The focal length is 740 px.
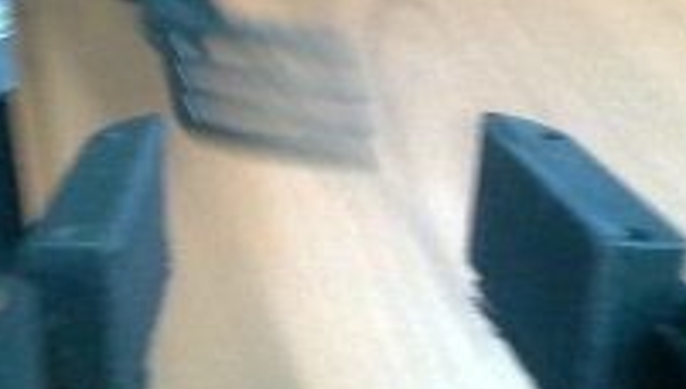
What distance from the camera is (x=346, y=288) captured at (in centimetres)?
22.0

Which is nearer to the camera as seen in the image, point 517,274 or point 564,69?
point 517,274

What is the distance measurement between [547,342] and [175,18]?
0.436 ft

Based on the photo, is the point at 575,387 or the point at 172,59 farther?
the point at 172,59

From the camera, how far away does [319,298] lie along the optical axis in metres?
0.219

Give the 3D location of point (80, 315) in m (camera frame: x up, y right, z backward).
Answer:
(-0.012, -0.026, -0.072)

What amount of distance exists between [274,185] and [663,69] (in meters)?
0.133

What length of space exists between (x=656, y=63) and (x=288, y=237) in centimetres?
13.6

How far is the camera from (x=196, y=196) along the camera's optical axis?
0.789 feet

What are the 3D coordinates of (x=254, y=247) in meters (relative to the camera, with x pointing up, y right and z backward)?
(-0.016, -0.028, -0.229)

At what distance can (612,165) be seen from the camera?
23.6 cm

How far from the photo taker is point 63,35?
286 mm

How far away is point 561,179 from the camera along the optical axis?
86 mm

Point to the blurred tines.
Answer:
(274, 90)

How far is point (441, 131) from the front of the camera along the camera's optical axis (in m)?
0.248

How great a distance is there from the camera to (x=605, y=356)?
7.9 centimetres

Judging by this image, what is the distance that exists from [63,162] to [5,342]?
8.05 inches

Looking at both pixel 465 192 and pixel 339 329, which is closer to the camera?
pixel 339 329
